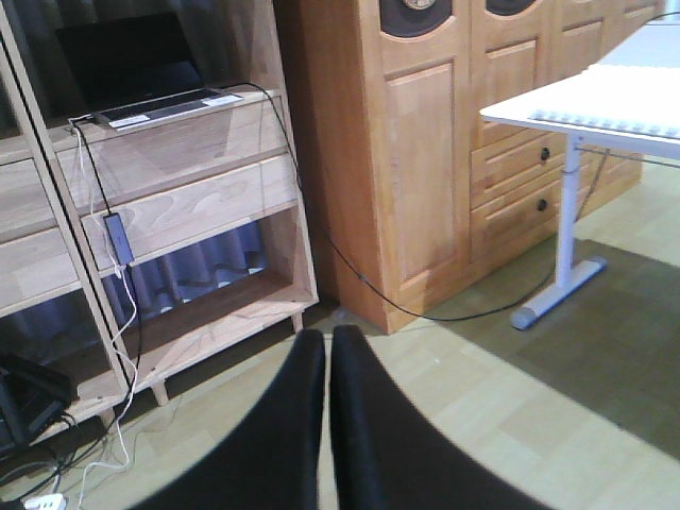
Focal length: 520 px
Input: Compute the depth of pixel [168, 48] in camera coordinates. Use m. No need to be exact.
Output: ~1.4 m
Input: the depth at pixel [361, 201] (m)? No need to be exact.
Output: ~1.5 m
Input: What's the distance from my viewpoint to pixel [32, 184] (m)? No need to be exact.
Output: ~1.1 m
Input: Pixel [223, 465] from pixel [361, 201], distance (m)? No need to be exact.
Output: ~1.4 m
Input: hey which is further back, pixel [358, 98] or pixel [471, 250]
Output: pixel [471, 250]
